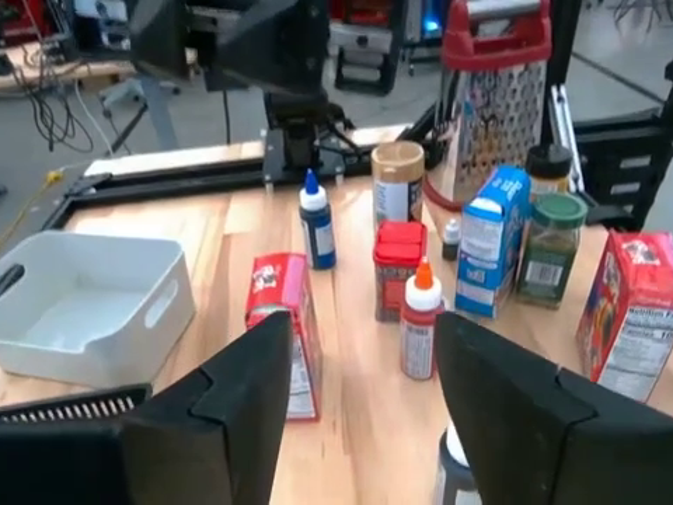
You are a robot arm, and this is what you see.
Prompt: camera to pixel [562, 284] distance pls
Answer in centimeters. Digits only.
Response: 43.4

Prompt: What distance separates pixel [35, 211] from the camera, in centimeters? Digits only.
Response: 247.9

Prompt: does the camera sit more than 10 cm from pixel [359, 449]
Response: Yes.

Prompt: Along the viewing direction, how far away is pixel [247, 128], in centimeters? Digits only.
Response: 311.7

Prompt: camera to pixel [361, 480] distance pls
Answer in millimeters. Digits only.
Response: 332

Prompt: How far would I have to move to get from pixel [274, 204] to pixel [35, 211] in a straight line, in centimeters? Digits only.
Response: 242.1

